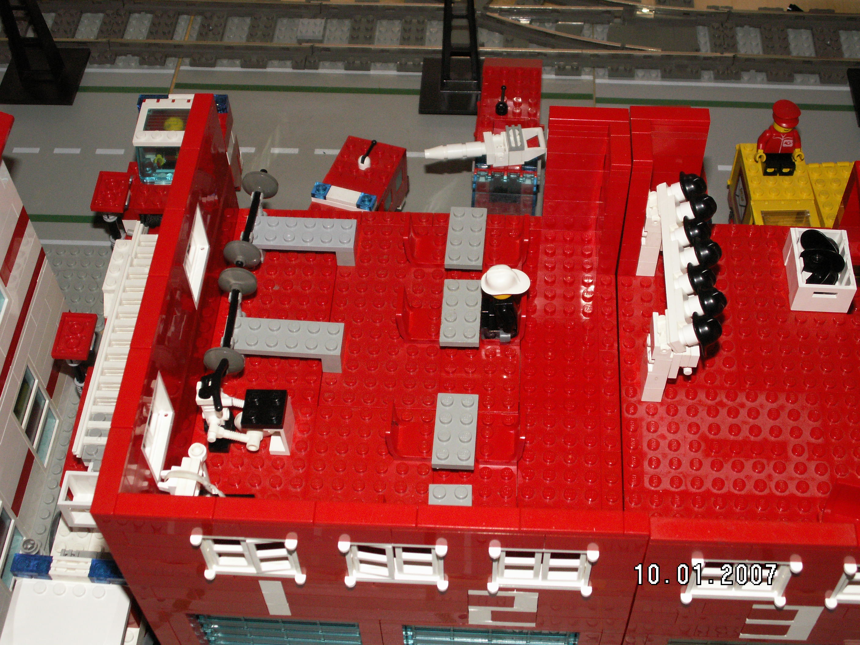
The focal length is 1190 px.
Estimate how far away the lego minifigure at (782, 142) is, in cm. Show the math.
Edges: (780, 99), (780, 176)
Actual span ≈ 3.7 cm
Span in the image = 176 − 99 = 77 px
Distance from the camera = focal length × actual span / span in the image = 1190 × 3.7 / 77 = 57.2 cm
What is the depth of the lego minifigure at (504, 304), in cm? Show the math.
Edges: (508, 265), (489, 339)
Actual span ≈ 3.0 cm
Span in the image = √((508 − 489)² + (339 − 265)²) = 76 px
Distance from the camera = focal length × actual span / span in the image = 1190 × 3.0 / 76 = 47.0 cm
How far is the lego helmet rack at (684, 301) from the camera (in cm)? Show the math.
Edges: (669, 185), (660, 402)
Actual span ≈ 8.7 cm
Span in the image = √((669 − 660)² + (402 − 185)²) = 217 px
Distance from the camera = focal length × actual span / span in the image = 1190 × 8.7 / 217 = 47.7 cm
